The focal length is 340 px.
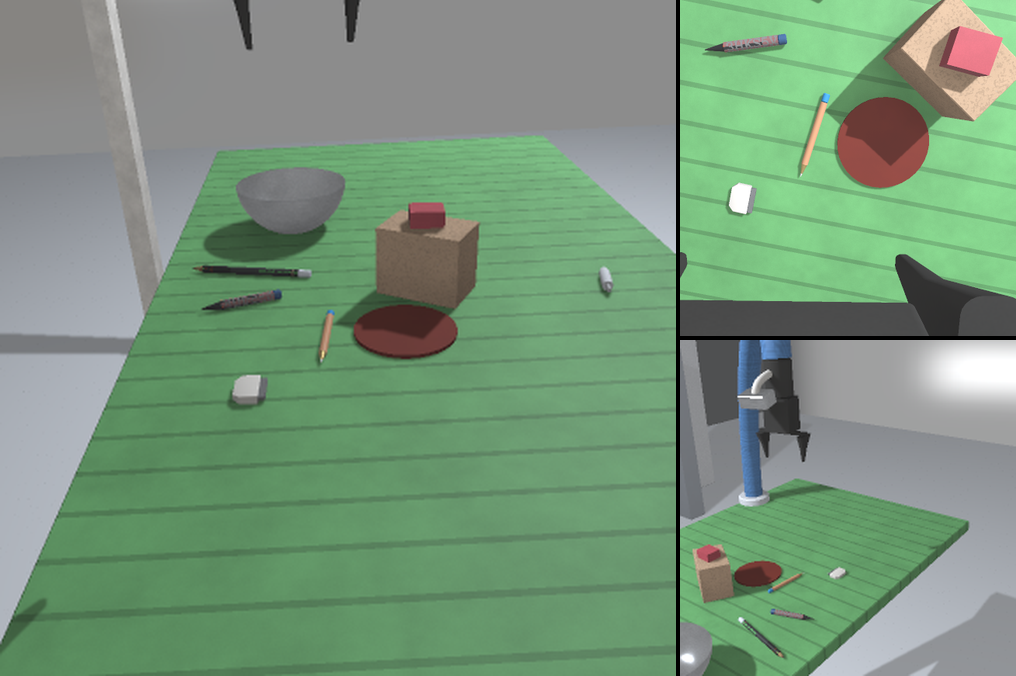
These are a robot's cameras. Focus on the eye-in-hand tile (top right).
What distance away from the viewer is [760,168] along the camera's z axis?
1.270 feet

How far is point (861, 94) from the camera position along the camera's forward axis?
38.2cm

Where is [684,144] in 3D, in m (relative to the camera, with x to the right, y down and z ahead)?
(-0.191, -0.028, 0.371)

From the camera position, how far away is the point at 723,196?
15.33 inches

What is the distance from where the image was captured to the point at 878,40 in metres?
0.373

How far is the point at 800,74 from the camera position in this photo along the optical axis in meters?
0.370

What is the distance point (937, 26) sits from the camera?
0.990 ft

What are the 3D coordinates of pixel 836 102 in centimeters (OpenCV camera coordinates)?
(-1.5, -7.3, 38.1)

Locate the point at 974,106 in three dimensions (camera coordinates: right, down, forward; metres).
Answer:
(0.111, -0.055, 0.320)

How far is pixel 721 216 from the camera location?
394mm

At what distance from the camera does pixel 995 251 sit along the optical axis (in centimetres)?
44.0

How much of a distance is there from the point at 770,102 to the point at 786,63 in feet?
0.152

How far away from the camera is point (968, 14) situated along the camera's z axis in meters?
0.303
